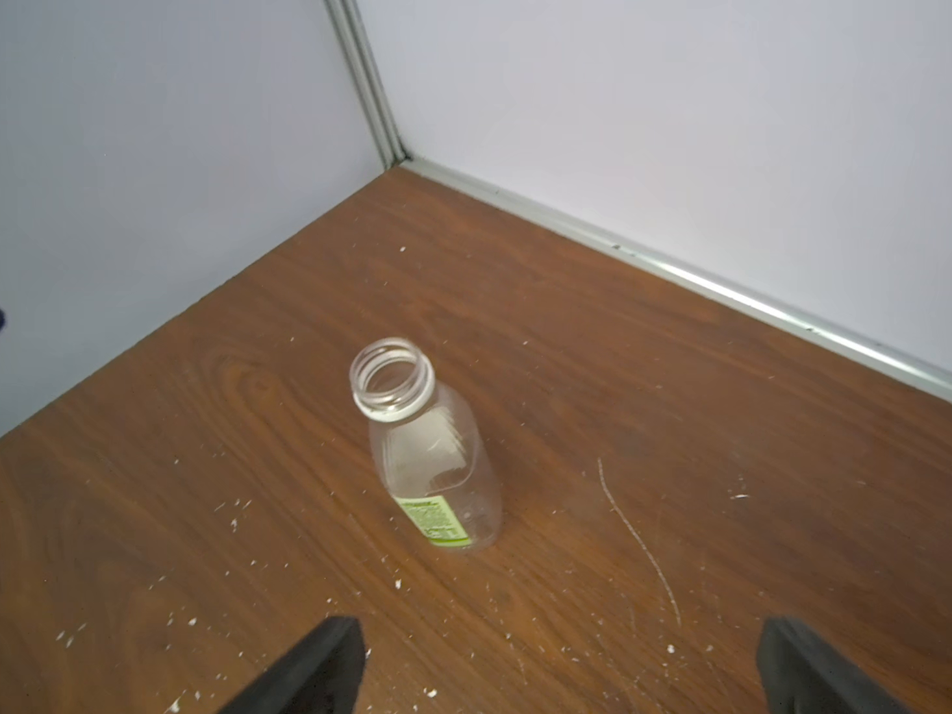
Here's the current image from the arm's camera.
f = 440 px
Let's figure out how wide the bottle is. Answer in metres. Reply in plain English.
roughly 0.06 metres
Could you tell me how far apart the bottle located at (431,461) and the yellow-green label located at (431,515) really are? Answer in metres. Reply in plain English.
It's about 0.05 metres.
